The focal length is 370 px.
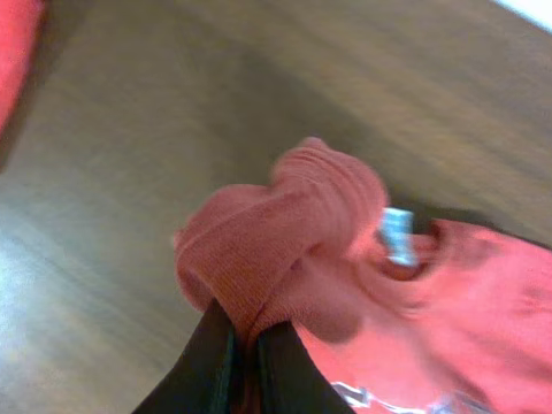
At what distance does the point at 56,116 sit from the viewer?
12.93 inches

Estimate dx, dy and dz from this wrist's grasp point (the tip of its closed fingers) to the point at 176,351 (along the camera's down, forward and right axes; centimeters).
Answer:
(8.7, 21.4, -7.6)

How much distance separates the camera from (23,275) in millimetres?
316

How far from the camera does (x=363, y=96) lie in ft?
1.07

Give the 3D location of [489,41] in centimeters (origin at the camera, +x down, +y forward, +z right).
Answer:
(-14.0, 32.9, 17.9)

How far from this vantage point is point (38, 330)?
1.022 ft

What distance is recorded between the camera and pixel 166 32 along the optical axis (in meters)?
0.33

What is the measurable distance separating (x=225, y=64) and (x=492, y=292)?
282 millimetres

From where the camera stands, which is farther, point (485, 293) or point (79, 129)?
point (79, 129)

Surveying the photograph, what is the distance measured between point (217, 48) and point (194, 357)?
1.045 feet

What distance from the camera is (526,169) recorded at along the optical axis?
12.57 inches

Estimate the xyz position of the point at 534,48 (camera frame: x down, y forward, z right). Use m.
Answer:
(-0.132, 0.328, 0.214)

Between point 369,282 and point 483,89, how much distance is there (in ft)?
0.64

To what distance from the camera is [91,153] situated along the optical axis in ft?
1.07

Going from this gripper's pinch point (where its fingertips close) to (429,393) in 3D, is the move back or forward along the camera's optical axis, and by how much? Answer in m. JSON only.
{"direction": "forward", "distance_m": 0.174}

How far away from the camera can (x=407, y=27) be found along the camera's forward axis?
0.33 meters

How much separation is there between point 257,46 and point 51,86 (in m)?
0.20

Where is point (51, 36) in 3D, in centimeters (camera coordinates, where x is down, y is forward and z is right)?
(-16.3, 33.5, -21.5)

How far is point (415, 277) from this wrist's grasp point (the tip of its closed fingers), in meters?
0.22

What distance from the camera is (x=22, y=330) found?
312 millimetres

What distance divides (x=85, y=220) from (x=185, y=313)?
0.401ft

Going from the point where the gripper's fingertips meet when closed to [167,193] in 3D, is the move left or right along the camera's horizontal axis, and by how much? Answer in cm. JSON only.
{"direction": "left", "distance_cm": 8.7}

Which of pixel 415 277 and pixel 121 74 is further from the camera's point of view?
pixel 121 74

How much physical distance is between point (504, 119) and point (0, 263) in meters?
0.46
